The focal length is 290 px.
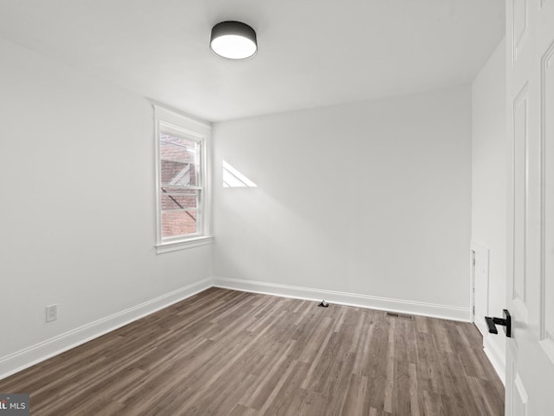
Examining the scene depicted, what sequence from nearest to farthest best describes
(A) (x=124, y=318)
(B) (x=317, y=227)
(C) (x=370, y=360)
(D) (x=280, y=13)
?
(D) (x=280, y=13), (C) (x=370, y=360), (A) (x=124, y=318), (B) (x=317, y=227)

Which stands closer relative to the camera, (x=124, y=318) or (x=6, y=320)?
(x=6, y=320)

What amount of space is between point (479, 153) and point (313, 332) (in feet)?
7.96

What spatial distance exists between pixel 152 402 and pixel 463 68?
3802mm

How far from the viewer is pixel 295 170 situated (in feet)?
13.1

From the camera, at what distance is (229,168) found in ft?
14.6

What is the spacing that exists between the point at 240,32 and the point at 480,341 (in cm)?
335

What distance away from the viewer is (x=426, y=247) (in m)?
3.39

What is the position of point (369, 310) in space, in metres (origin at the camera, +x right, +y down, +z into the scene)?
(1.13, 1.25, 3.58)

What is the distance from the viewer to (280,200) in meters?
4.11

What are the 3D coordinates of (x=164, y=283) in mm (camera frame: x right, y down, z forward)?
(-1437, 965, 3678)

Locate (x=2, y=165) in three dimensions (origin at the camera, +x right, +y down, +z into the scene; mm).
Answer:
(-2096, -327, 2193)

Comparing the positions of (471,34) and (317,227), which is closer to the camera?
(471,34)

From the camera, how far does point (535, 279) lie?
2.33 feet

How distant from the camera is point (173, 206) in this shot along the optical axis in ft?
13.2

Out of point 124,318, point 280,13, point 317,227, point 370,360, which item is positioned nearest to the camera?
point 280,13

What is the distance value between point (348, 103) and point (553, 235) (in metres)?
3.43

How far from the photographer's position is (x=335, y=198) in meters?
3.79

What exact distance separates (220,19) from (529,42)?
5.99 feet

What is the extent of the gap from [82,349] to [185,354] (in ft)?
3.18

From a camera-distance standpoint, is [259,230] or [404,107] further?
[259,230]

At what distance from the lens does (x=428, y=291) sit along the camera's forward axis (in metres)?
3.39

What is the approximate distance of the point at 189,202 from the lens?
4324 millimetres
